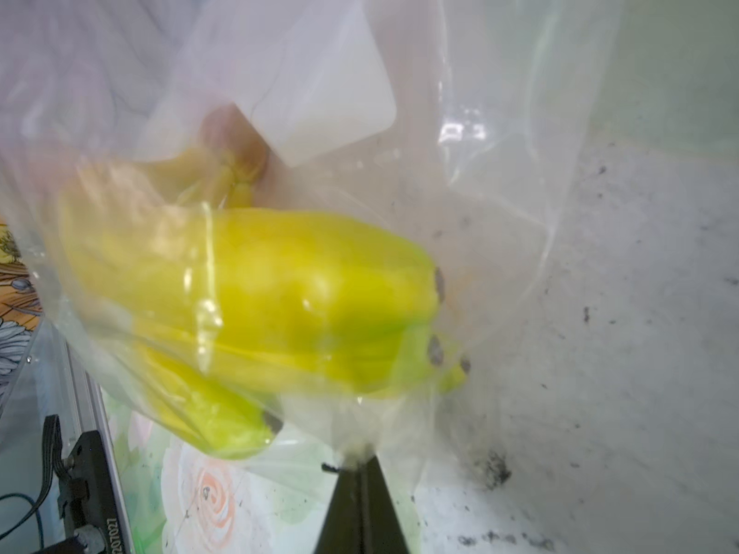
Query: Camera-to-point <591, 280> range? Answer in centimetres. Format: JSON
Result: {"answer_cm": 9.9}
Query: What's the depth to point <658, 514>? Answer in centimetres. Format: JSON
Result: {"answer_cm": 8.5}
Query: Find the distance between point <525, 411> and the camera. Answer in centimetres. Format: JSON
Result: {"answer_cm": 10.3}
Query: Please report the distance between the lens and point <584, 471>. Answer in centimetres. Format: JSON
Result: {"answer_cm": 9.4}
Query: Can you measure point <538, 370> to point <591, 280>? Answer in centimetres. Format: JSON
Result: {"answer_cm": 3.1}
